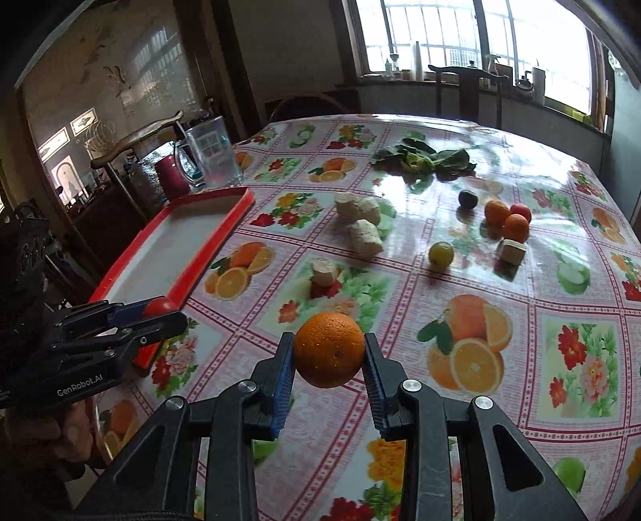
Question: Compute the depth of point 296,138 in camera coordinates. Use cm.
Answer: 50.3cm

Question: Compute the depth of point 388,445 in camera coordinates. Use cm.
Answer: 13.1cm

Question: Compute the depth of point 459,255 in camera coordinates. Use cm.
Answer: 23.1cm

